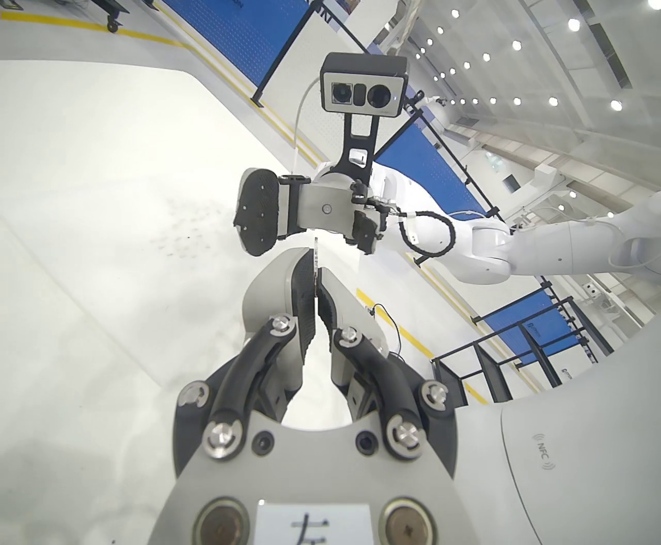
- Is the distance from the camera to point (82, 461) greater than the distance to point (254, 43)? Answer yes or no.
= No.
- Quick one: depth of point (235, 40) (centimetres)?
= 232
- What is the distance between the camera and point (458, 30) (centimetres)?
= 479
